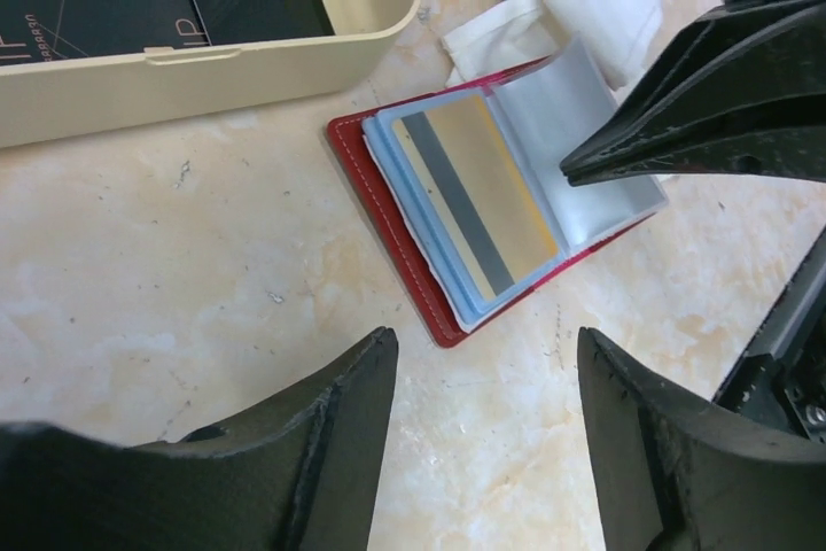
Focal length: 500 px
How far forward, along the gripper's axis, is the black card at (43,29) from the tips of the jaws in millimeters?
Around 65 mm

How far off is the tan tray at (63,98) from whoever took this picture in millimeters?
Around 128 mm

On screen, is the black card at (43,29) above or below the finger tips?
Above

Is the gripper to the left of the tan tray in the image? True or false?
False

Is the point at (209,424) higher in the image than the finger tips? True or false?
False

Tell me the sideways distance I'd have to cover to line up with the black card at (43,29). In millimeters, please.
129 mm left

